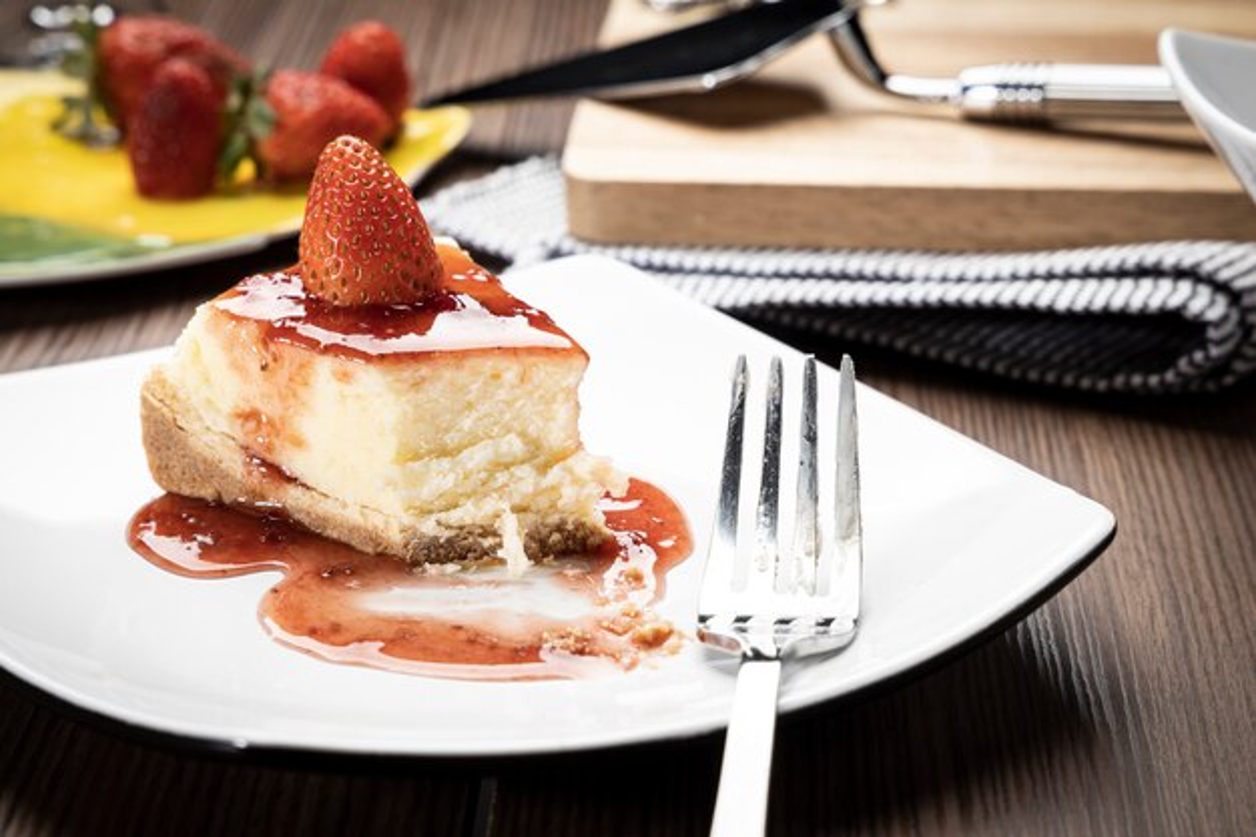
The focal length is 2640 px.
The sliced strawberry seen at (366, 231) has a width of 2 cm.
The distance from the sliced strawberry seen at (366, 231) to the cheesecake crust seen at (322, 512) is 5 cm.
By my estimate, the sliced strawberry seen at (366, 231) is 44 cm from the camera.
Straight-line distance, the fork tine seen at (807, 490) to the sauce puddle on plate seen at (442, 593): 6 cm.
